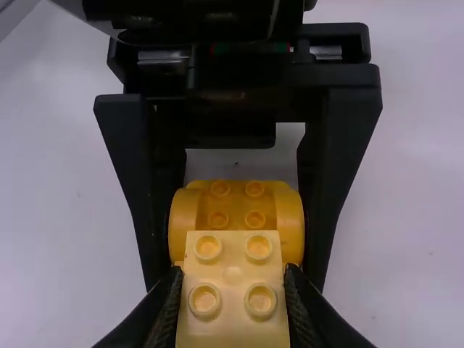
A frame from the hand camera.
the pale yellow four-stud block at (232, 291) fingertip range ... 8 millimetres
